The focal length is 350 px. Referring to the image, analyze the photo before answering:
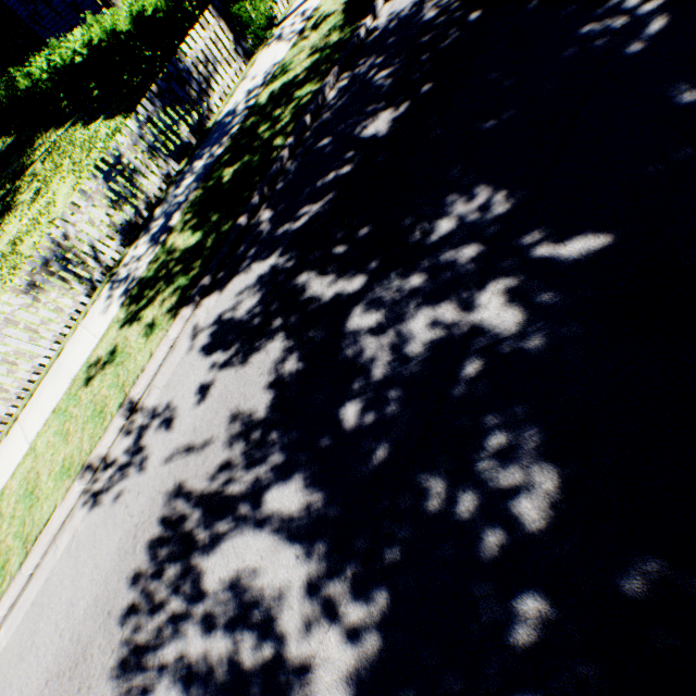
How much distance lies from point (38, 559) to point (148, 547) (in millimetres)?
2382

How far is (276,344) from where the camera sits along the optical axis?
4633 mm

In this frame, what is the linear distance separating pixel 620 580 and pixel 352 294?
3.48m

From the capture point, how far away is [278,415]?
4156 millimetres

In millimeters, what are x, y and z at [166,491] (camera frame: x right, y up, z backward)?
(-2366, -1868, -4547)

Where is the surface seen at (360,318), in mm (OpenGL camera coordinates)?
(149, 357, -4148)

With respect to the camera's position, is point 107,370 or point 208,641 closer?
point 208,641

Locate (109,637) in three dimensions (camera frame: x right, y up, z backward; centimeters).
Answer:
(-279, -339, -407)

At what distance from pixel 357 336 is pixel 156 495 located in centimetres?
342

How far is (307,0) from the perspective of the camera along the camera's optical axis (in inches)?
331

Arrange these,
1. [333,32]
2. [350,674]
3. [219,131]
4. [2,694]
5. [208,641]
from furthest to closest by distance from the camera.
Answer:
1. [219,131]
2. [333,32]
3. [2,694]
4. [208,641]
5. [350,674]

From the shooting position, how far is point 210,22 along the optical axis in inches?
306

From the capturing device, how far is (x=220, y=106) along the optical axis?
333 inches

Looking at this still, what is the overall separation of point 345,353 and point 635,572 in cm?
297

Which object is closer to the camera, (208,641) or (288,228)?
(208,641)

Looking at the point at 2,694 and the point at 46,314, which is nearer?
the point at 2,694

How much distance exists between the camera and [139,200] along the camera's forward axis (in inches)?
307

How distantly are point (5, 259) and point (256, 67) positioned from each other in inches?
445

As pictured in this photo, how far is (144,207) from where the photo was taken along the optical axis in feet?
26.0

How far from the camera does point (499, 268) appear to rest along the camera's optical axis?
3.57 metres

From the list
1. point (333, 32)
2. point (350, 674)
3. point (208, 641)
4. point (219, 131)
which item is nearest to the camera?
point (350, 674)

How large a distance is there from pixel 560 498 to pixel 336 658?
2262mm

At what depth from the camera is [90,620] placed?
4.31 metres
